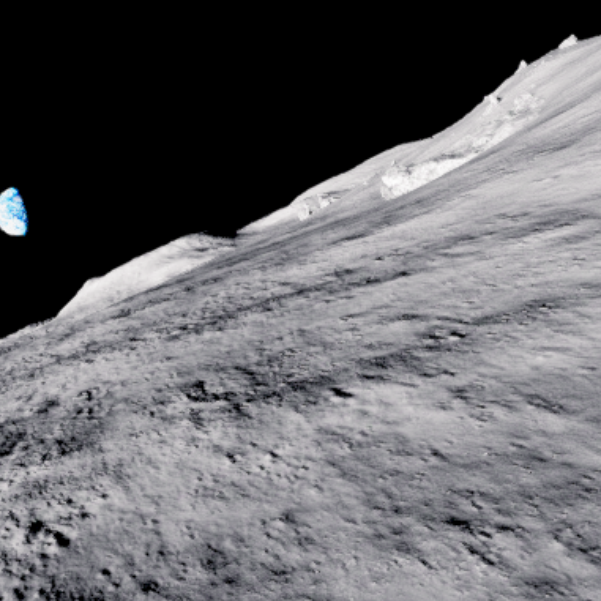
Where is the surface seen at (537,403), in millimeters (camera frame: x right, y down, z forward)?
(6794, 3093, 15605)

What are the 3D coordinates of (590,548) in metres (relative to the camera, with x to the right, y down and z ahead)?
(5.57, 4.88, 10.29)

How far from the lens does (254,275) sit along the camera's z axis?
55749mm

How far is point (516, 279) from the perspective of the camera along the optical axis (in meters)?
25.7

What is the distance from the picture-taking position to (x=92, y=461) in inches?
797

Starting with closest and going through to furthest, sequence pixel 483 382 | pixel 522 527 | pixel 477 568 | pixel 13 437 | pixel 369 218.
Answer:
1. pixel 477 568
2. pixel 522 527
3. pixel 483 382
4. pixel 13 437
5. pixel 369 218

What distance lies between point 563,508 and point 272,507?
7.03m

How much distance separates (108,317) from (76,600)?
62.1 meters

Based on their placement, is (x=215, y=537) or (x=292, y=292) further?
(x=292, y=292)

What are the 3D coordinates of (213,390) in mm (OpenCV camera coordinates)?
(-4340, 4471, 24070)

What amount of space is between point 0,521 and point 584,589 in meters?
18.6

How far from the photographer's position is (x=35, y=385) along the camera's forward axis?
40581mm

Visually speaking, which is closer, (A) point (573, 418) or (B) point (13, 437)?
(A) point (573, 418)

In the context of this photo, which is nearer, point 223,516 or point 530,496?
point 530,496

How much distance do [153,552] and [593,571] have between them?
10278mm

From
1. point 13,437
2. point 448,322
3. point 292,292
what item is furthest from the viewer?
point 292,292

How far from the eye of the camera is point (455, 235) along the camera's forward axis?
123 ft

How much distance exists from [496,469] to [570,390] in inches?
167

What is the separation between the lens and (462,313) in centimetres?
2392

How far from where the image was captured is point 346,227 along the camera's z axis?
66.2m

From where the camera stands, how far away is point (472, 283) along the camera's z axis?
27.3 m

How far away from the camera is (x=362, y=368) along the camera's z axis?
21382 mm

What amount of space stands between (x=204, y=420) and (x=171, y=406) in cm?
363
